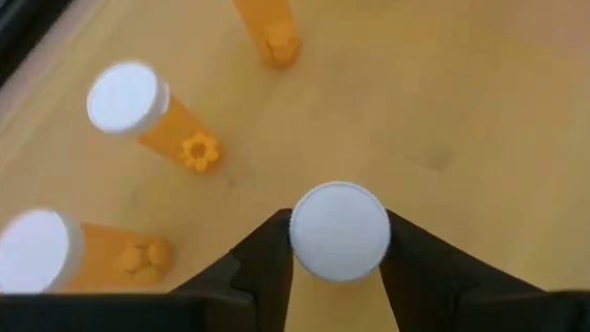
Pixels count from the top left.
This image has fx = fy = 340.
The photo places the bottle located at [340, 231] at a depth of 8.7cm.
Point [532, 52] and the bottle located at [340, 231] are 14.1cm apart.
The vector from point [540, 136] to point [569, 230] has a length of 4.1cm.
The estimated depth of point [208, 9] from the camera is 19.7cm.
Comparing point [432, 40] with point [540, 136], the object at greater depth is point [432, 40].
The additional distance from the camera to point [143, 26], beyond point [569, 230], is 7.2cm.
